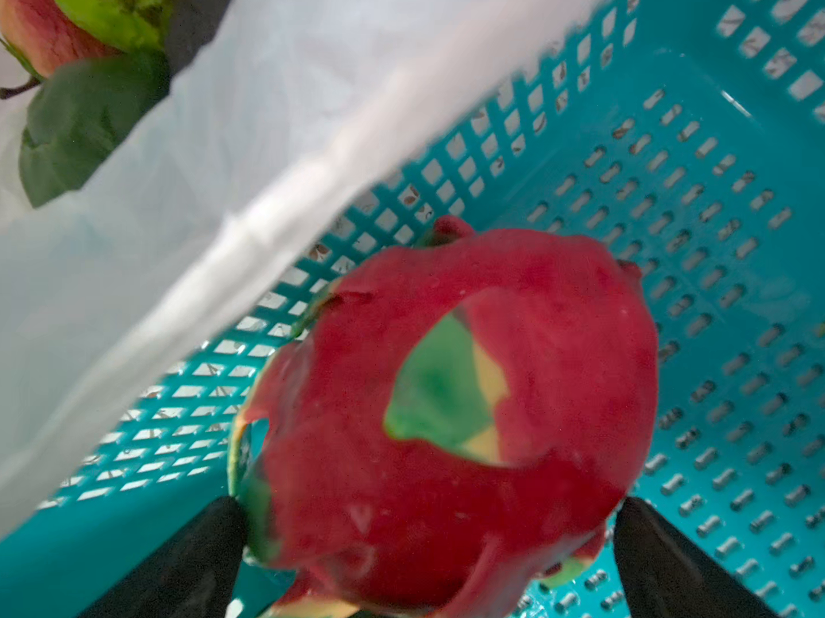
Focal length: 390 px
If I wanted my jaws lined up with the green fruit located at (80, 18), how far would I slide sideways, in millimetres? 138 to the left
Looking at the wrist camera feed, what's the up/down separation between the green fruit located at (80, 18) and the gripper's pointing line, in millimetres? 113 up
With 50 millimetres more along my pointing direction, would I still be short of the green fruit located at (80, 18)? (Y/N) Y.
